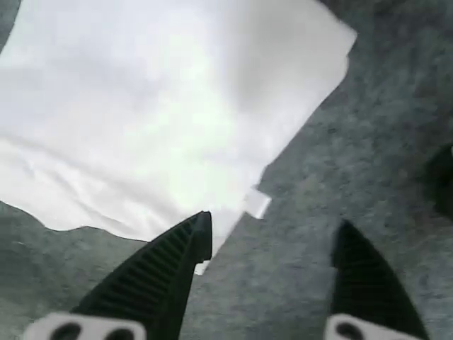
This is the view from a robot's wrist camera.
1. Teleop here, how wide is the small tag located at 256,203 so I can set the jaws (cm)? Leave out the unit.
1.5
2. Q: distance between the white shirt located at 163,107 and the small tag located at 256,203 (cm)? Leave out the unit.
8.6
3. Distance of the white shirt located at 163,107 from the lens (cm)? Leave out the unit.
18.6
